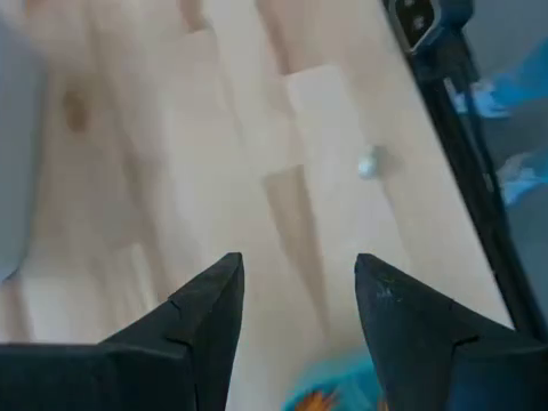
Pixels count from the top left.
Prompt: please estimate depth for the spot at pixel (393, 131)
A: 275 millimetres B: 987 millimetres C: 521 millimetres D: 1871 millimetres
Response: A

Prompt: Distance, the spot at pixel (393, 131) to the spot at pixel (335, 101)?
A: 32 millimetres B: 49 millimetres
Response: B

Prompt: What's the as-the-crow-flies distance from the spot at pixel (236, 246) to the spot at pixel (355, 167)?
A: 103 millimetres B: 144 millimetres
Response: A

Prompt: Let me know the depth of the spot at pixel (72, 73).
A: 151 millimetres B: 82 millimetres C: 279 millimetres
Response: C

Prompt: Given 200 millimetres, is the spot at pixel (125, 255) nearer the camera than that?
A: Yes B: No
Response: B

